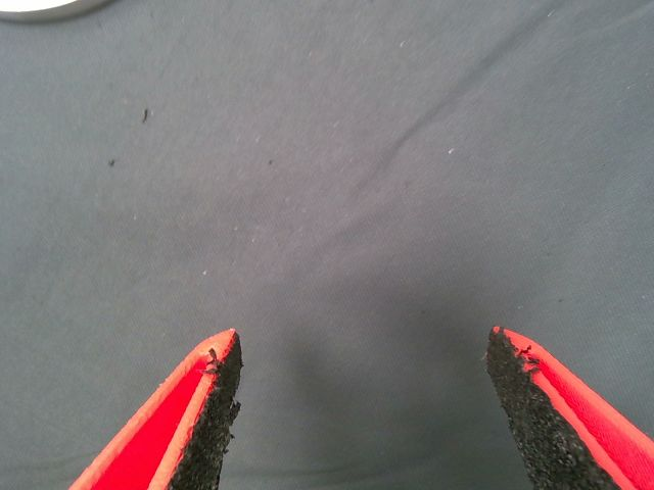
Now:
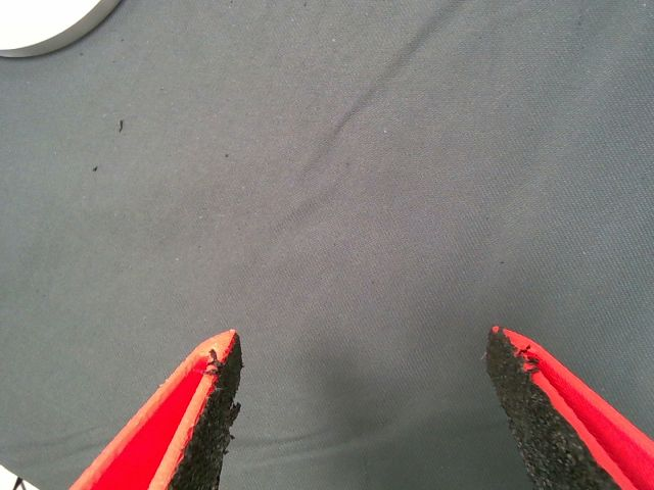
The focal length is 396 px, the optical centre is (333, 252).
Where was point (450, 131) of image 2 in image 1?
[519, 158]
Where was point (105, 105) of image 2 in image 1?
[127, 89]
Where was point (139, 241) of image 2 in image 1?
[161, 249]
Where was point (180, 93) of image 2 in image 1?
[219, 84]
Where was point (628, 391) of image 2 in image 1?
out of view
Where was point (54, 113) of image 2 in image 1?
[63, 92]
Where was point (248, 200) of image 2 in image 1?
[292, 214]
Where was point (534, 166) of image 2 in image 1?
[602, 204]
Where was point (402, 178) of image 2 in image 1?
[464, 204]
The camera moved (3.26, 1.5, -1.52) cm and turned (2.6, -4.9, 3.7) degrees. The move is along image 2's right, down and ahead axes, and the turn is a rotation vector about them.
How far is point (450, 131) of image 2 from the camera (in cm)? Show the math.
In image 1: (519, 158)
Lens distortion: small
Without the rotation = (519, 158) rotated by (-2.6, 4.9, -3.7) degrees = (554, 160)
Disparity in x = 554 - 450 = 104 px
Pixels from centre = 554 - 333 = 221 px
Depth = (focal length · move right - pixels from centre · move ahead) / disparity = (396 · 3.26 - 221 · (-1.52)) / 104 = (1290.96 - (-335.92)) / 104 = 1626.88 / 104 = 15.6 cm
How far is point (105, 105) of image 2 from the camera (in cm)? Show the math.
In image 1: (127, 89)
Lens distortion: small
Without the rotation = (127, 89) rotated by (-2.6, 4.9, -3.7) degrees = (162, 127)
Disparity in x = 162 - 105 = 57 px
Pixels from centre = 162 - 333 = -171 px
Depth = (focal length · move right - pixels from centre · move ahead) / disparity = (396 · 3.26 - (-171) · (-1.52)) / 57 = (1290.96 - 259.92) / 57 = 1031.04 / 57 = 18.1 cm
